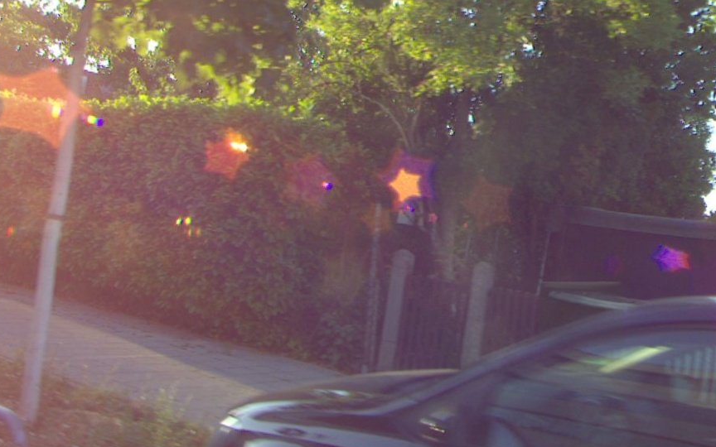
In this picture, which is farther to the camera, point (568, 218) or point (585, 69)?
point (568, 218)

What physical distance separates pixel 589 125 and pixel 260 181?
3739mm

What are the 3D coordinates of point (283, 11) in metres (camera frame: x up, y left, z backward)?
(1.21, 0.42, -5.01)

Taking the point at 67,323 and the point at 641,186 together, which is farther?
the point at 641,186

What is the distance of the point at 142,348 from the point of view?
28.5 ft

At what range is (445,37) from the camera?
7.92 m

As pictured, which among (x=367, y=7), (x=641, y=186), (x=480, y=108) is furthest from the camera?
(x=641, y=186)

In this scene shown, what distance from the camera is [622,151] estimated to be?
9.66 m

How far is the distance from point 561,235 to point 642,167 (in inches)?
71.8

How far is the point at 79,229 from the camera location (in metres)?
10.9

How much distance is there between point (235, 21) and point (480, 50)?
355 cm

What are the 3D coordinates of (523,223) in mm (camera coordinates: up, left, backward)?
(7, -2272, -11014)

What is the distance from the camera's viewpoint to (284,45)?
5.14m

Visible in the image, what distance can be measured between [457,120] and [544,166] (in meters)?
1.11

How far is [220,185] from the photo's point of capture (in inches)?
358

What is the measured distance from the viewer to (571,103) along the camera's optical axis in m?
8.65

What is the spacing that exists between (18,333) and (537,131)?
18.9 feet

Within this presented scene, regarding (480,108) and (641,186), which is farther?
(641,186)

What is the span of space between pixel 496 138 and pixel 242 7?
586 centimetres

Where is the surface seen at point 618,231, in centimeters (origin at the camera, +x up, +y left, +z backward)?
(-9, -323, -978)

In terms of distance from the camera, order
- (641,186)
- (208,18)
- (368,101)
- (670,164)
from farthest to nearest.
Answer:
(641,186), (670,164), (368,101), (208,18)

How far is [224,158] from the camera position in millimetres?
9153

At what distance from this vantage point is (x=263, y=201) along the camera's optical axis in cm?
872
